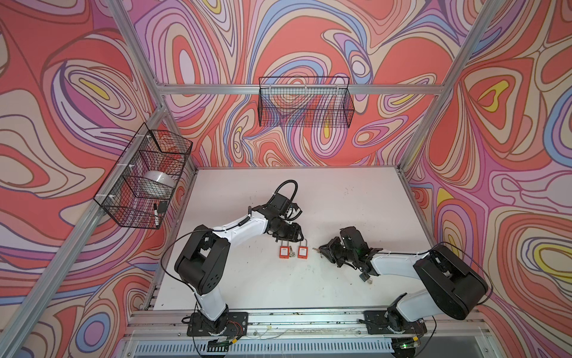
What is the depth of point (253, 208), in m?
0.670
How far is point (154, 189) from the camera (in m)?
0.730
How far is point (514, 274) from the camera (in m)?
0.648
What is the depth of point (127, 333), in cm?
72.9
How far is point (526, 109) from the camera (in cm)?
62.3
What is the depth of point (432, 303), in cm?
50.7
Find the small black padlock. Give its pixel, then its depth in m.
(364, 276), 0.850 m
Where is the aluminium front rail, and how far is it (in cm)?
(159, 325), 75.3 cm
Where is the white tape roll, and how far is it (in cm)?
(161, 185), 71.6 cm
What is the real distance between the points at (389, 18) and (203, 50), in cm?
69.1
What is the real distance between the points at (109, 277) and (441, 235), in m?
1.269
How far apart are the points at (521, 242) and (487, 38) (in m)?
0.686
